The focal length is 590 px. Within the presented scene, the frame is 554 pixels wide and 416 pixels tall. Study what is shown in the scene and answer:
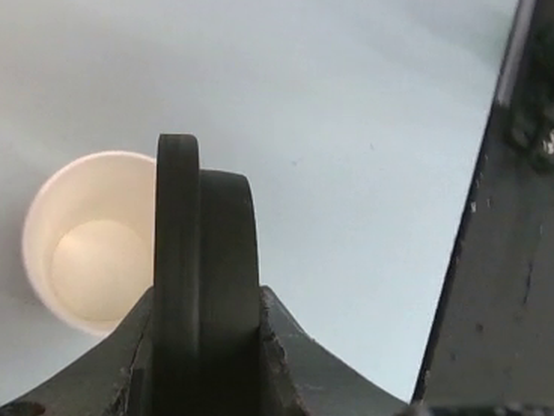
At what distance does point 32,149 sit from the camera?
13.71 inches

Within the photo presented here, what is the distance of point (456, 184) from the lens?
0.465 m

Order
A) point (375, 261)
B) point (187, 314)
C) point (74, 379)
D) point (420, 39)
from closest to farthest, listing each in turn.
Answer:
point (74, 379)
point (187, 314)
point (375, 261)
point (420, 39)

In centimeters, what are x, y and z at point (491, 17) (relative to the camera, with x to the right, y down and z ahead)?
(18.1, -16.2, 52.7)

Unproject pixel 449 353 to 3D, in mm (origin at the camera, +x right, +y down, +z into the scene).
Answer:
(119, 102, 421)

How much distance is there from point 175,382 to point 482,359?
365 millimetres

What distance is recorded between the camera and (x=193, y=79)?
0.403m

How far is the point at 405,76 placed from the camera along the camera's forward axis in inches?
18.66

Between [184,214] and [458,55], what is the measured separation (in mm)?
434

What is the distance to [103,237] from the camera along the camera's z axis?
0.347 m

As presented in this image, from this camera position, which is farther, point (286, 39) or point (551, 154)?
point (551, 154)

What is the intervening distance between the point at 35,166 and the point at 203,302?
0.268 m

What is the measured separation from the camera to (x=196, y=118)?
15.58 inches

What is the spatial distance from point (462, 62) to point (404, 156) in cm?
10.8

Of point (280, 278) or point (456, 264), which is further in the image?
point (456, 264)

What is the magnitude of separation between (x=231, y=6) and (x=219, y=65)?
49mm

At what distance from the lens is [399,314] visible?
416mm

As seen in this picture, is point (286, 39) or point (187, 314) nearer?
point (187, 314)

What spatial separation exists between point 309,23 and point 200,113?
0.119 m

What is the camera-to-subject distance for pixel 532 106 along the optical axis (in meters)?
0.502

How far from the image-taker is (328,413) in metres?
0.071

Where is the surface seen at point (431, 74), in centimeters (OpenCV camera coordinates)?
(12.1, -10.5, 48.4)

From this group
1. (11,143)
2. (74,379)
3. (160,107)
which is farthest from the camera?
(160,107)
